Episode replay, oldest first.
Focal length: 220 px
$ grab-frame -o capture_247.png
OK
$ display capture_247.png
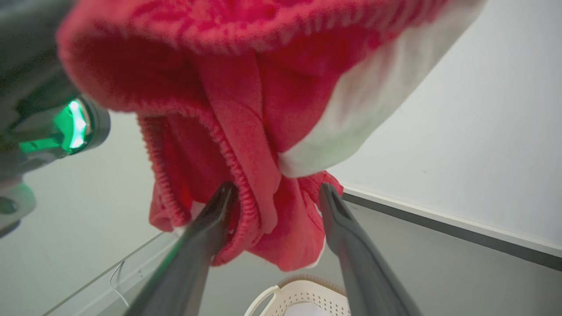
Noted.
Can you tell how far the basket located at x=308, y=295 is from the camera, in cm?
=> The basket located at x=308, y=295 appears at a camera distance of 44.4 centimetres.
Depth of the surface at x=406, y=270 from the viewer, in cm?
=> The z-distance from the camera to the surface at x=406, y=270 is 55.4 centimetres.
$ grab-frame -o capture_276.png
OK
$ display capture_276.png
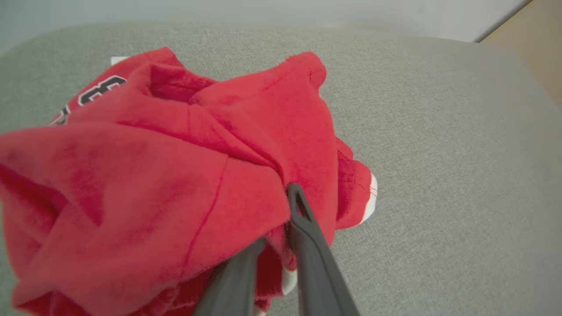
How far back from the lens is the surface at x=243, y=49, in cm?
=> The image puts the surface at x=243, y=49 at a depth of 20.2 centimetres.
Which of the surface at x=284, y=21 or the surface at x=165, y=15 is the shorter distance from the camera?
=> For the surface at x=284, y=21 versus the surface at x=165, y=15, closer to the camera is the surface at x=165, y=15.
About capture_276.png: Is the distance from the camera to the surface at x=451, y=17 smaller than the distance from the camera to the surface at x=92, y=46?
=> no
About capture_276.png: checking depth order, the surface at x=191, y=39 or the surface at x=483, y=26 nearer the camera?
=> Measured from the camera, the closer of the surface at x=191, y=39 and the surface at x=483, y=26 is the surface at x=191, y=39.
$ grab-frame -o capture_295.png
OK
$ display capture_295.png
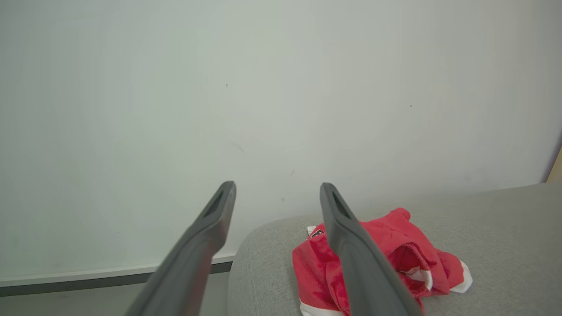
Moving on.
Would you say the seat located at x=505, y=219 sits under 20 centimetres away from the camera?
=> no
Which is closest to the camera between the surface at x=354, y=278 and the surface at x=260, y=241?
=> Between the surface at x=354, y=278 and the surface at x=260, y=241, the one more in the foreground is the surface at x=354, y=278.
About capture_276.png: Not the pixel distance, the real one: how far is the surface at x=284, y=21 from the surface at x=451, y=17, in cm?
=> The straight-line distance between the surface at x=284, y=21 and the surface at x=451, y=17 is 44.4 centimetres.
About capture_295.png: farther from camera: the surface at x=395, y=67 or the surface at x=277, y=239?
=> Looking at the surface at x=395, y=67 and the surface at x=277, y=239, the one further back is the surface at x=395, y=67.
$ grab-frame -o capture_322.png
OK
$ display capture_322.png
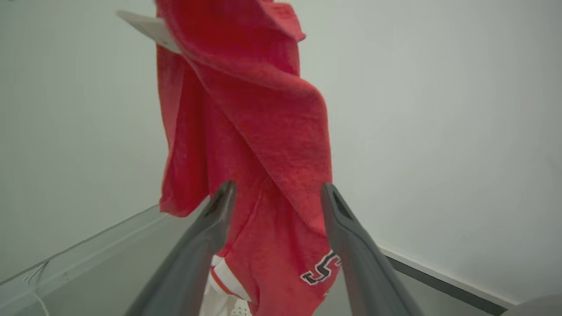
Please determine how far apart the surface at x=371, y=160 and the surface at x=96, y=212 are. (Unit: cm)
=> The Euclidean distance from the surface at x=371, y=160 to the surface at x=96, y=212 measures 83.6 centimetres.
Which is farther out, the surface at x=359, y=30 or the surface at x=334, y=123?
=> Checking the surface at x=359, y=30 against the surface at x=334, y=123, the farther from the camera turns out to be the surface at x=334, y=123.
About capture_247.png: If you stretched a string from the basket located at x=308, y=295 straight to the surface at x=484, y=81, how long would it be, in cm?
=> From the basket located at x=308, y=295 to the surface at x=484, y=81 it is 57.3 centimetres.
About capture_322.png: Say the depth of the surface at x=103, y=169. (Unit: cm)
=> The camera sees the surface at x=103, y=169 at a depth of 62.4 centimetres.
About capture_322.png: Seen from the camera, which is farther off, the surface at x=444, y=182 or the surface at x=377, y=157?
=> Out of the surface at x=444, y=182 and the surface at x=377, y=157, the one further from the camera is the surface at x=377, y=157.
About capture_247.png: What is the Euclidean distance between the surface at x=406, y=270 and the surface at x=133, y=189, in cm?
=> Taking depth into account, the surface at x=406, y=270 and the surface at x=133, y=189 are 79.4 centimetres apart.
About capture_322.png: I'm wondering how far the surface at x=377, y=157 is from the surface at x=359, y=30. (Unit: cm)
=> The distance separating the surface at x=359, y=30 and the surface at x=377, y=157 is roughly 32.3 centimetres.
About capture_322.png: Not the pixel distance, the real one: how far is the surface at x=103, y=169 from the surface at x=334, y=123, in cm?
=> Measured point to point, the surface at x=103, y=169 and the surface at x=334, y=123 are 69.7 centimetres apart.
